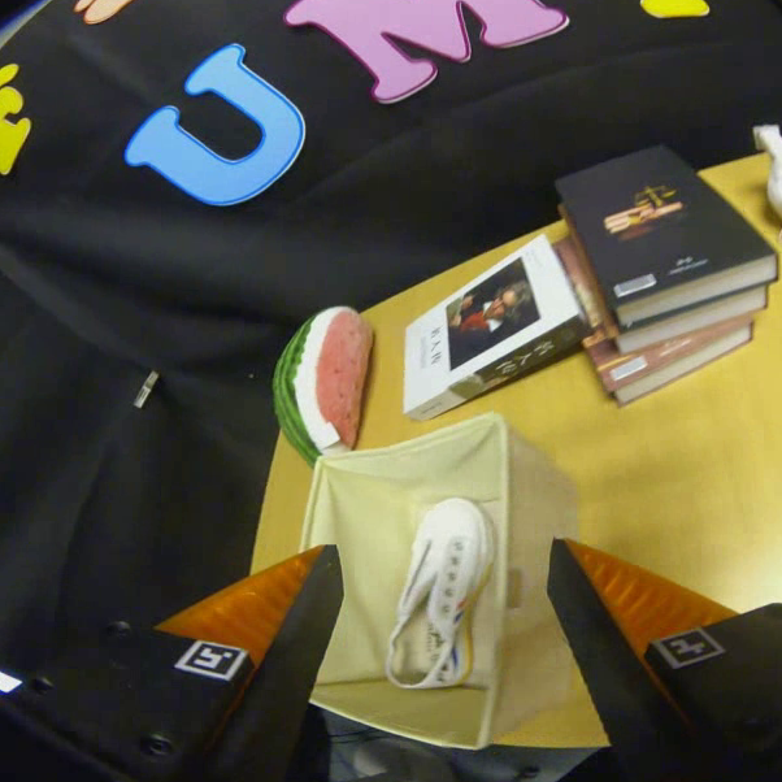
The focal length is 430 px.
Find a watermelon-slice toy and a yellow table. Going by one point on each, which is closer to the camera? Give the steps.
Watermelon-slice toy: pixel (327, 381), depth ≈ 57.0 cm
Yellow table: pixel (769, 420), depth ≈ 30.6 cm
Depths: 30.6 < 57.0
Closer to the camera: yellow table
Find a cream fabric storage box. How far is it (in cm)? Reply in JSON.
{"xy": [379, 504], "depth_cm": 39.7}
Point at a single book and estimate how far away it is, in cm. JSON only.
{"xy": [490, 329], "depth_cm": 48.8}
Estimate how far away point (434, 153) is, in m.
0.59
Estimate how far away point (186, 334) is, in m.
0.88
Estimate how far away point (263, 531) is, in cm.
67.7
